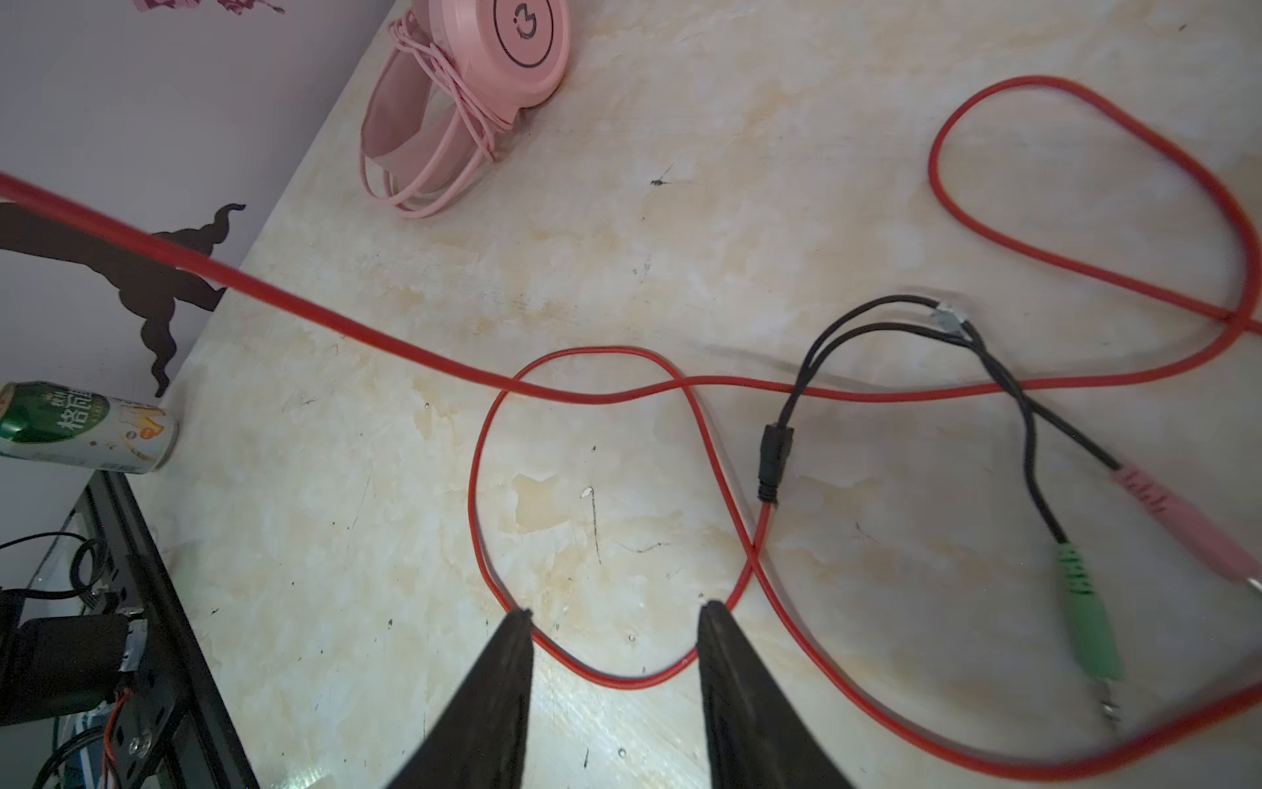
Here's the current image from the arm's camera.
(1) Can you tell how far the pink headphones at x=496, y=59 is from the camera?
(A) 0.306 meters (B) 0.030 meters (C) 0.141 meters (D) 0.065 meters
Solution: A
